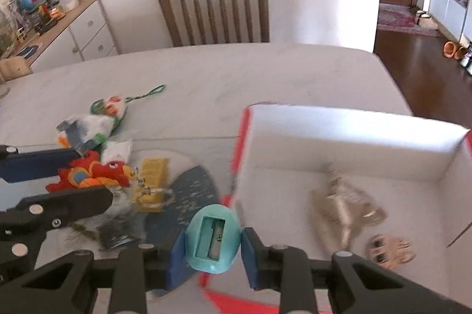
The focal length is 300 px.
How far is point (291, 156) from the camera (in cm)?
37.1
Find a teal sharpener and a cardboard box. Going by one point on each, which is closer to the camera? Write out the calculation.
Teal sharpener: at (212, 234), depth ≈ 14.0 cm
Cardboard box: at (419, 168), depth ≈ 32.1 cm
Compare the depths: 14.0 < 32.1
Closer: teal sharpener
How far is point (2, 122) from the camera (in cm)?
63.3
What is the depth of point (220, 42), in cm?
125.8
